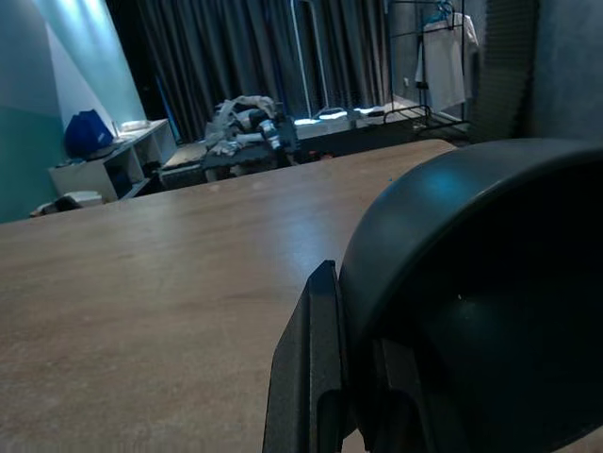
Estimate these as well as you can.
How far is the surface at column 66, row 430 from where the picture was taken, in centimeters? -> 22.8 centimeters
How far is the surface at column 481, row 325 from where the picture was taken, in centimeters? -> 12.9 centimeters
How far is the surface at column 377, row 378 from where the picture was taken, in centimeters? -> 6.6 centimeters
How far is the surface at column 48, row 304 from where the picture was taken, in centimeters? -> 37.1 centimeters
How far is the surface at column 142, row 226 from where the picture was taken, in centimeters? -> 51.2 centimeters
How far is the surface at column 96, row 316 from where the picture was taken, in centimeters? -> 33.5 centimeters
